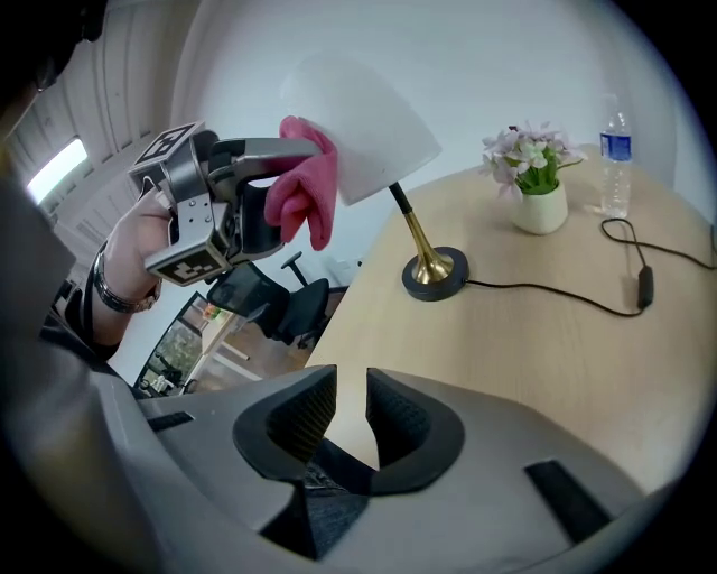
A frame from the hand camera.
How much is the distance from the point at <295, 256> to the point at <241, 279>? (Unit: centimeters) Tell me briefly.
The real-world distance between the point at <295, 256> and the point at <241, 279> is approximately 49.5 centimeters.

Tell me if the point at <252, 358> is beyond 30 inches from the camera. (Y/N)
Y.

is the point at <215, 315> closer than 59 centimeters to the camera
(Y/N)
N.

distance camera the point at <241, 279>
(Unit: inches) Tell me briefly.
Along the camera's viewing axis, the point at <241, 279> is 48.9 inches out.

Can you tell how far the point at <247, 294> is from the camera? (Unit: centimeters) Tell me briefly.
In camera coordinates, the point at <247, 294> has a depth of 122.0 centimeters.

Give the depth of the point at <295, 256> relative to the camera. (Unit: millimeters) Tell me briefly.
The z-distance from the camera to the point at <295, 256> is 1337 millimeters.

